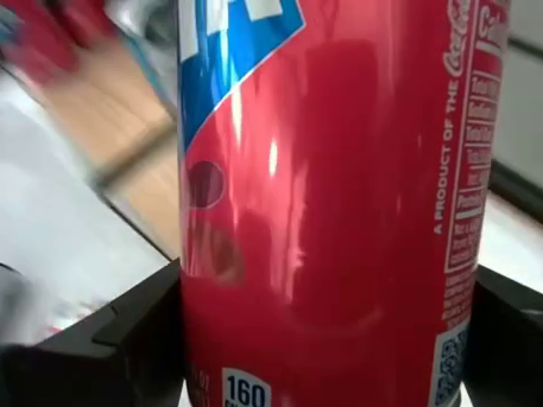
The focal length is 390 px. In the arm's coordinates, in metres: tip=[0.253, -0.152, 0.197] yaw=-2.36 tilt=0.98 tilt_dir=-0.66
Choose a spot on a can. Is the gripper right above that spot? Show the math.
Can: at (341, 202)
Going straight down, the gripper lands at: (316, 278)
Offset right in the image ≈ 0.009 m
Offset up in the image ≈ -0.009 m (measured parallel to the ground, though from here the point appears above the landing spot)
Image right, in the arm's axes = (cos(yaw), sin(yaw)) = (cos(-2.36), sin(-2.36)) = (-0.710, -0.704)
Image up, in the arm's axes = (-sin(yaw), cos(yaw)) = (0.704, -0.710)
Move = offset right × image right + offset up × image up = 0.009 × (-0.710, -0.704) + (-0.009) × (0.704, -0.710) = (-0.013, 0.000) m
Target = tip + move = (0.253, -0.152) + (-0.013, 0.000) = (0.240, -0.152) m
Length of the move = √((-0.013)² + 0.000²) = 0.013 m
Lined up (within 0.02 m)? 0.013 < 0.02, so yes
